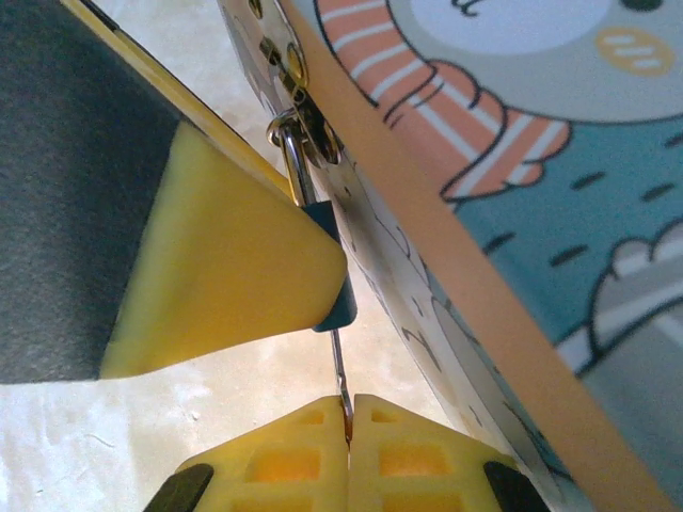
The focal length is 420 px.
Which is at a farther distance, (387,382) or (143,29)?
(143,29)

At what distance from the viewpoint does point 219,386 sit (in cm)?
14.4

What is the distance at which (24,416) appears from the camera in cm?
16.3

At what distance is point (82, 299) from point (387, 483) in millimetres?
47

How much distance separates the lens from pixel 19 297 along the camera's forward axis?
0.049 metres

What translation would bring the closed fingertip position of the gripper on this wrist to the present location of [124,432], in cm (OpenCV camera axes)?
(-7.8, 2.6, 5.5)

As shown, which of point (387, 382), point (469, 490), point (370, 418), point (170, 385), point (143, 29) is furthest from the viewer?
point (143, 29)

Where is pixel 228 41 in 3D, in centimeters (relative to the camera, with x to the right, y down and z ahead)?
(-5.4, -10.5, 19.8)

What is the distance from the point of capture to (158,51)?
21.1 cm

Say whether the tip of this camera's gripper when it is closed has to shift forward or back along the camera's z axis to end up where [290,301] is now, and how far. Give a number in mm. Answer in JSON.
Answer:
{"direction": "back", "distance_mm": 23}

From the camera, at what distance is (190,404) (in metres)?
0.145

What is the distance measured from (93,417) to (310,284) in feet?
0.430

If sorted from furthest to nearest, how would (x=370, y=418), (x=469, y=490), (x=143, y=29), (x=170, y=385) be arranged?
(x=143, y=29)
(x=170, y=385)
(x=370, y=418)
(x=469, y=490)

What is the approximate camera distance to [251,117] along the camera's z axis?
17.9 centimetres

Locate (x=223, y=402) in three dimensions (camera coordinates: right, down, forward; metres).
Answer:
(-0.040, 0.048, 0.142)

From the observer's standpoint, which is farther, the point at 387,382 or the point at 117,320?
the point at 387,382

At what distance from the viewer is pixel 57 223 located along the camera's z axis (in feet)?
0.156

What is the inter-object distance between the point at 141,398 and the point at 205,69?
5.80 inches

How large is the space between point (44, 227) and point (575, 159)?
2.28 inches

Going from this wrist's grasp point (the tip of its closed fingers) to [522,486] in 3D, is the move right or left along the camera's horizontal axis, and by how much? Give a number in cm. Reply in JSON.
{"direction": "right", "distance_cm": 2.5}

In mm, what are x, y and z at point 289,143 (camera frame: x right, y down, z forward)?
(-10, -23, 84)

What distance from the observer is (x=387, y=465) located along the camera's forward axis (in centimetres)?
7.2

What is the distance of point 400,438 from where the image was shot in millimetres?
72

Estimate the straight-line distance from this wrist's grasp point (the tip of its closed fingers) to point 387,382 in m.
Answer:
0.039

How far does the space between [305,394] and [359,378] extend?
0.018 metres

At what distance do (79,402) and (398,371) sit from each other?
0.122m

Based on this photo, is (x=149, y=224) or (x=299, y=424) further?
(x=299, y=424)
